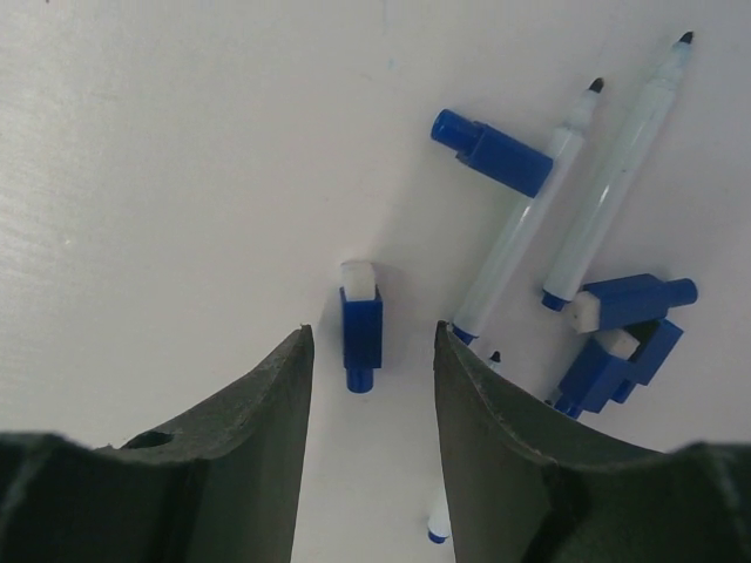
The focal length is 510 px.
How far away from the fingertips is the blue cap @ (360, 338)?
0.5 centimeters.
